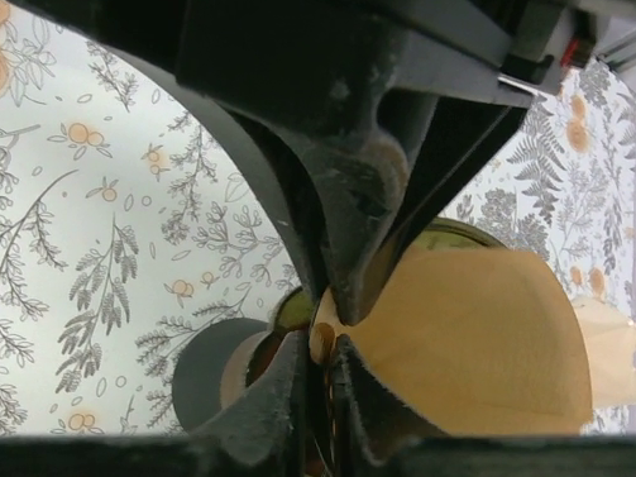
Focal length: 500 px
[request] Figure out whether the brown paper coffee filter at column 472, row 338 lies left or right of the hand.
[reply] In the photo, the brown paper coffee filter at column 472, row 338 is found to the right of the gripper.
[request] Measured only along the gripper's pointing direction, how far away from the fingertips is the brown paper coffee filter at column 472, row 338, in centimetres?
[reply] Moving straight along its axis, the tool tip reaches the level of the brown paper coffee filter at column 472, row 338 after 1.0 centimetres.
